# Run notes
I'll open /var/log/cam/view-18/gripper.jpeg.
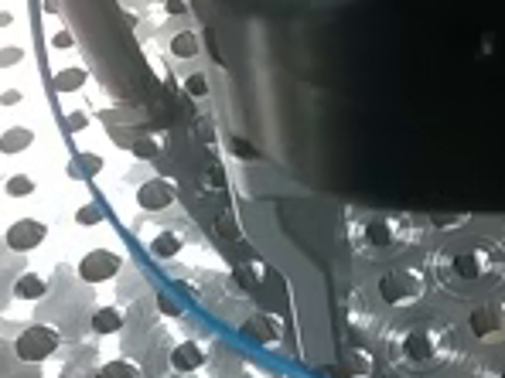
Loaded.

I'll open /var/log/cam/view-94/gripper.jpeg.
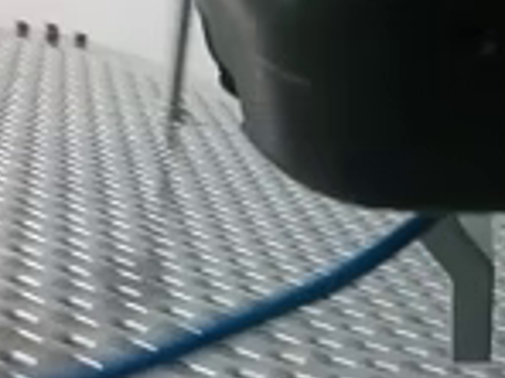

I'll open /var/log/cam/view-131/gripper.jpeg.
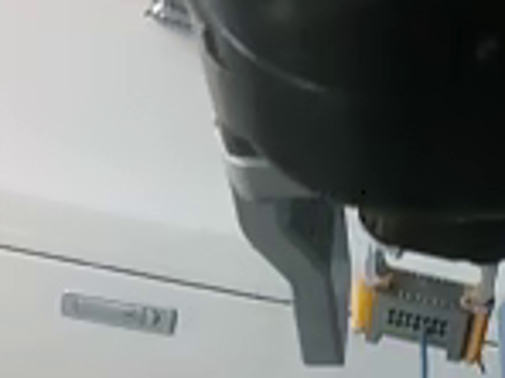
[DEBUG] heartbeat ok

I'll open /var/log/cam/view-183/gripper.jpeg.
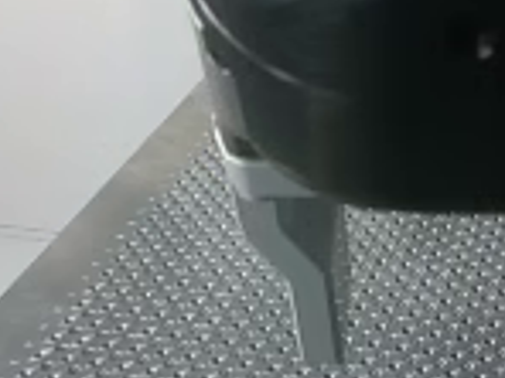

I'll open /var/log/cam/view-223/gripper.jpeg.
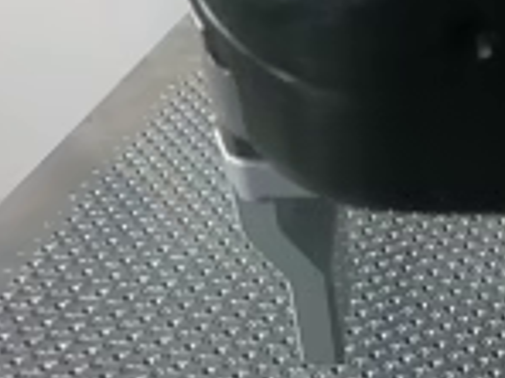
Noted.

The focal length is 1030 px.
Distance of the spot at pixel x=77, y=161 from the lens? about 0.906m
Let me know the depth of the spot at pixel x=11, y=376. about 0.681m
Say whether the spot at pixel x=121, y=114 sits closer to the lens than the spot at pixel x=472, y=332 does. no
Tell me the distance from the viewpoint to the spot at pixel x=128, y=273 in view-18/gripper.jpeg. about 0.221m
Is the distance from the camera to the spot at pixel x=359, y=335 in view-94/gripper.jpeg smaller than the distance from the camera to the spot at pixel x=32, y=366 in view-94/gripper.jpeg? no
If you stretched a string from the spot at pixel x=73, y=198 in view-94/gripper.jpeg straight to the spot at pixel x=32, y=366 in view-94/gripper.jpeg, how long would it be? about 0.162m
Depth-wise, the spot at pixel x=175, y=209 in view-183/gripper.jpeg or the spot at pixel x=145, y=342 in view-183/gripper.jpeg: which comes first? the spot at pixel x=145, y=342 in view-183/gripper.jpeg
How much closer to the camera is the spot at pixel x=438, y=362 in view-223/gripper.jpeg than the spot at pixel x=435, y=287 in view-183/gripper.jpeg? 0.106m
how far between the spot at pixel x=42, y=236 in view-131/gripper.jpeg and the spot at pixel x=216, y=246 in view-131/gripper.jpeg about 0.199m
